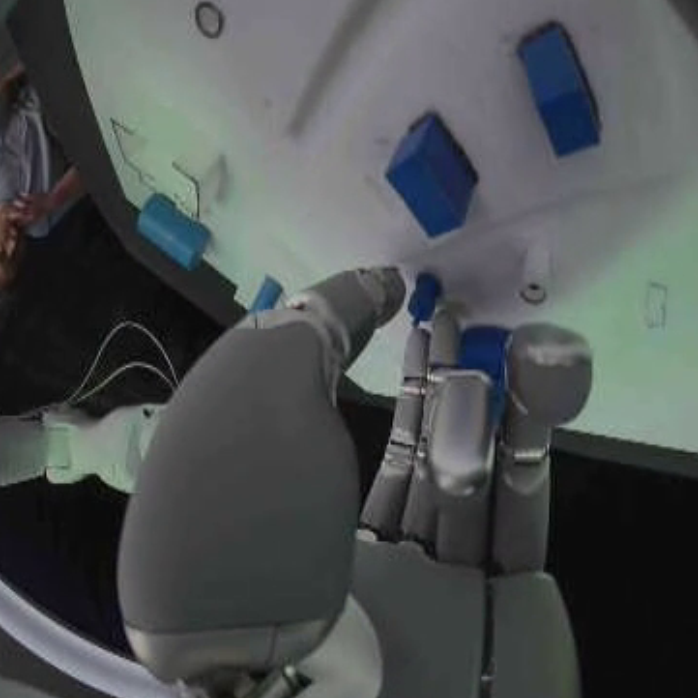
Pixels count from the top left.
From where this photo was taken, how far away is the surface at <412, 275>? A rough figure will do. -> about 0.13 metres
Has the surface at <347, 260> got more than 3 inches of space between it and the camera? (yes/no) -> yes
